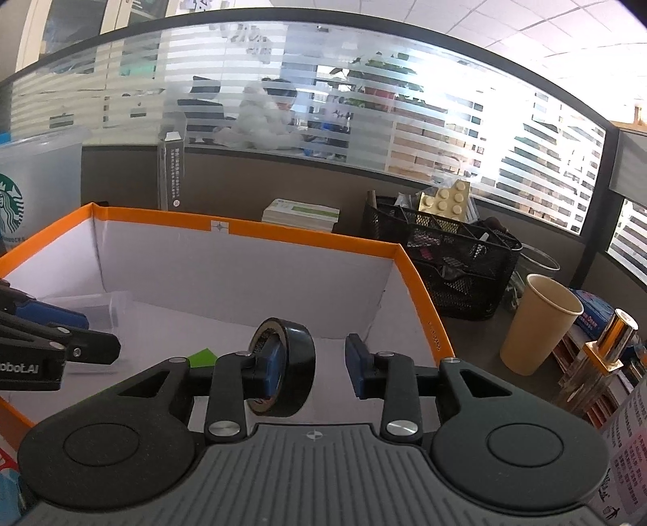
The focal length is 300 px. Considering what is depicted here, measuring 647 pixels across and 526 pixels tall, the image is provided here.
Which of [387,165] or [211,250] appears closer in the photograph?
[211,250]

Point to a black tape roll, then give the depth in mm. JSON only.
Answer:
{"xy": [301, 360], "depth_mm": 114}

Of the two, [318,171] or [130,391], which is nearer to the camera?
[130,391]

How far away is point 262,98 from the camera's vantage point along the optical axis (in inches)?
14.37

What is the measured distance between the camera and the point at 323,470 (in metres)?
0.04

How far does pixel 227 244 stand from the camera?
234mm

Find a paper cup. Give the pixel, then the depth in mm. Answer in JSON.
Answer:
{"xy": [538, 323], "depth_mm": 231}

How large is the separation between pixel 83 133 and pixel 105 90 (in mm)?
231

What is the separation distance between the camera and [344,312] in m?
0.26

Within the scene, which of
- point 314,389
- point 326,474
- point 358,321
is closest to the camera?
point 326,474

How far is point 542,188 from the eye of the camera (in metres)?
0.35

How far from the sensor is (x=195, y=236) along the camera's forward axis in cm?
23.3

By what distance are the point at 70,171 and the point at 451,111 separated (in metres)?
0.48

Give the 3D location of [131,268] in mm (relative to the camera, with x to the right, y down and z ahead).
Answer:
(-172, -1, 252)

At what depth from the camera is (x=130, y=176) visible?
1.405ft

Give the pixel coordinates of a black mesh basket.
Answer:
[445,259]

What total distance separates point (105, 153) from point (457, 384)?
23.03 inches

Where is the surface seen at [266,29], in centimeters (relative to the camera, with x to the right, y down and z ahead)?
(-6.2, -32.7, 31.5)

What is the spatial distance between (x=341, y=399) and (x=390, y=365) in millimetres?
143

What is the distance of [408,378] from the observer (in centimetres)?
7.8
